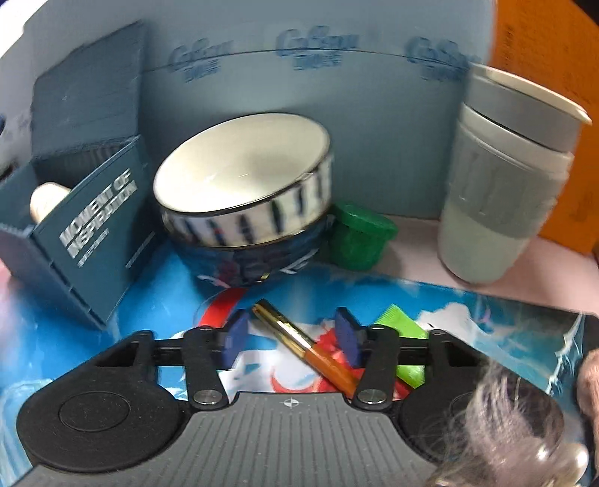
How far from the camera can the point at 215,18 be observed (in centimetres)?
14.4

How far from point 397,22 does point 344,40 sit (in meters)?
0.040

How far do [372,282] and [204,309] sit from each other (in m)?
0.114

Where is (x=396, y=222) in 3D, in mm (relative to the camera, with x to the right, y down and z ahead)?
(92, -23, 229)

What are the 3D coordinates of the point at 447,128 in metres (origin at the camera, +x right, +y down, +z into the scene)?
(0.118, -0.090, 0.171)

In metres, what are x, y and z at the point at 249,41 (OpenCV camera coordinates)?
(-0.028, -0.146, 0.156)

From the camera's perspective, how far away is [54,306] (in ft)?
0.567

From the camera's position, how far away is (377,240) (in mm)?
175

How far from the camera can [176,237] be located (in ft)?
0.489

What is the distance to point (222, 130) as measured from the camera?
188mm

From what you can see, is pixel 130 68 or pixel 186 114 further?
pixel 186 114

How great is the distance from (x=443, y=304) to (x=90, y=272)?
0.800 feet

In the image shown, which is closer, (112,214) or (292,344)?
(292,344)

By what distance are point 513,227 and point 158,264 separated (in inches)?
10.11

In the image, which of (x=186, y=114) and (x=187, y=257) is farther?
(x=186, y=114)

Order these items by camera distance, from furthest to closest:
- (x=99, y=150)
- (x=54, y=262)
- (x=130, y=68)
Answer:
(x=99, y=150)
(x=130, y=68)
(x=54, y=262)

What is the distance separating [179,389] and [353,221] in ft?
0.474

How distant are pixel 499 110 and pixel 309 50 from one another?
127mm

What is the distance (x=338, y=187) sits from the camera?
22.9cm

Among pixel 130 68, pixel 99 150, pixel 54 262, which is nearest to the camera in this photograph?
pixel 54 262

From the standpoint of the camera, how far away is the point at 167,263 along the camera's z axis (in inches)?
8.08

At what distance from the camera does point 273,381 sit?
5.52 inches

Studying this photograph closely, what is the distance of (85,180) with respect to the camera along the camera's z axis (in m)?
0.143
